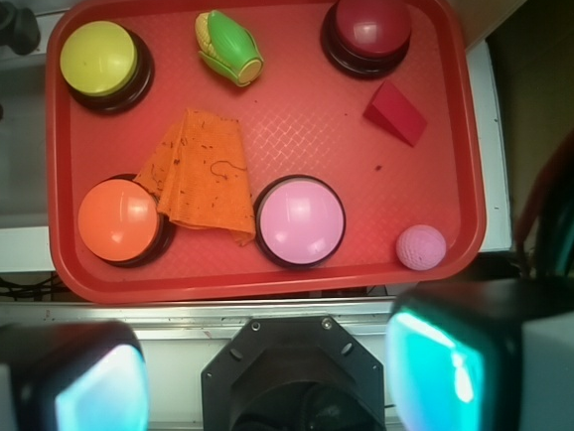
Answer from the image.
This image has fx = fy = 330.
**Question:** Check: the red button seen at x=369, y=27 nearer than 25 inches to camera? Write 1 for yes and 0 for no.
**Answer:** 1

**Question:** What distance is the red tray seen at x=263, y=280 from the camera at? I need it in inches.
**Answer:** 11.3 inches

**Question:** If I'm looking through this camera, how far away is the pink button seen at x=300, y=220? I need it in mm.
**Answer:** 270 millimeters

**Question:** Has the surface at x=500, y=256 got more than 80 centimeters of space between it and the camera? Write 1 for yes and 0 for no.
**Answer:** 0

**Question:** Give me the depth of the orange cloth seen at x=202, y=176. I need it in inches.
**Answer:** 10.9 inches

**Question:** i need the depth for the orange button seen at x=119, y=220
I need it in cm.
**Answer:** 26.0 centimeters

